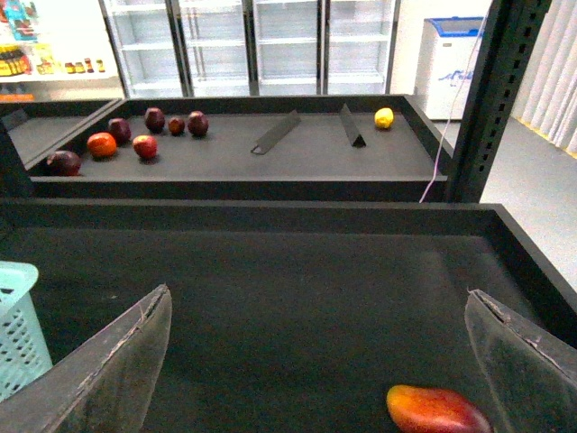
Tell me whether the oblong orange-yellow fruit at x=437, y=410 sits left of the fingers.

No.

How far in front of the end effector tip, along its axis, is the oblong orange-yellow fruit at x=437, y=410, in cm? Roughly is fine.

About 18 cm.

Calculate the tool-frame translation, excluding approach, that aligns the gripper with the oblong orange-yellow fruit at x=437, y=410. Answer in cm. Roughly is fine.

Right 17 cm / down 34 cm.

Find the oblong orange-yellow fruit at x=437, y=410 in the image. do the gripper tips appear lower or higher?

Higher.

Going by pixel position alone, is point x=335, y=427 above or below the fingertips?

Below.

